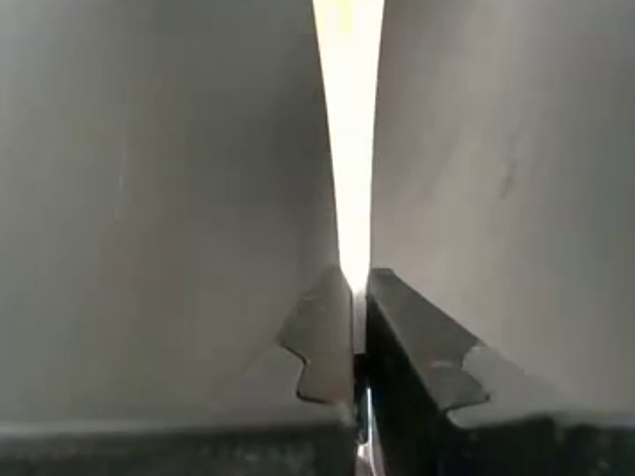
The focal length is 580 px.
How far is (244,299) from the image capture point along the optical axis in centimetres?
17.1

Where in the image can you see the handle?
[349,254]

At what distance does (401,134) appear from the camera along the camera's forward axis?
185 mm

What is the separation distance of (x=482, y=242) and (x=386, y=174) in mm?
36

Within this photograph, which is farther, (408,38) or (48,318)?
(408,38)

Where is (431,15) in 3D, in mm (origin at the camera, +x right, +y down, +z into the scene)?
(39, -77, 198)

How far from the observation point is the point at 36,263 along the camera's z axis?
17.1 centimetres

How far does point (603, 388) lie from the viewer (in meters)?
0.17

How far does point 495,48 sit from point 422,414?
16.1 cm

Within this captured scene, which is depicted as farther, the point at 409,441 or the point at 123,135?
the point at 123,135

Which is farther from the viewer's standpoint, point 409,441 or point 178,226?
point 178,226

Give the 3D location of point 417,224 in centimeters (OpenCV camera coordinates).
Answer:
(3.0, -0.4, 17.8)

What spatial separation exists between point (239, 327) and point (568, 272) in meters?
0.10

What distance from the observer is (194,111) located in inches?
7.34

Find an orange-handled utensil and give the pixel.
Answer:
[349,105]

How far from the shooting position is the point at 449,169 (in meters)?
0.18

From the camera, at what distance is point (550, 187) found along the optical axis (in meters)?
0.18

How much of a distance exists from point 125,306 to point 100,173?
1.72 inches

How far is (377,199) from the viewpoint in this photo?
7.05 inches
